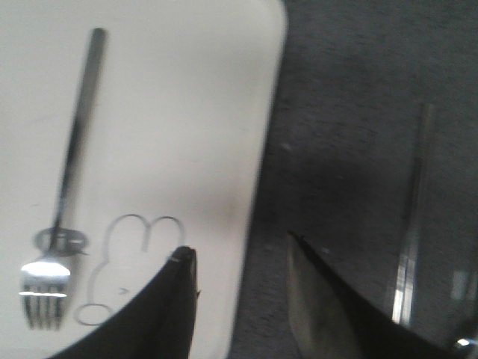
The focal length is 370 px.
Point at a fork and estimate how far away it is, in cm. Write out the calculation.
Pixel: (47, 274)
Edges: (34, 328), (101, 29)
Span in the image = √((101 − 34)² + (328 − 29)²) = 306 px
Physical span ≈ 18.6 cm
Depth = focal length × physical span / span in the image = 370 × 18.6 / 306 = 22.5 cm
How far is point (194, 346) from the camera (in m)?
0.235
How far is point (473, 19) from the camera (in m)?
0.263
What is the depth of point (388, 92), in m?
0.254
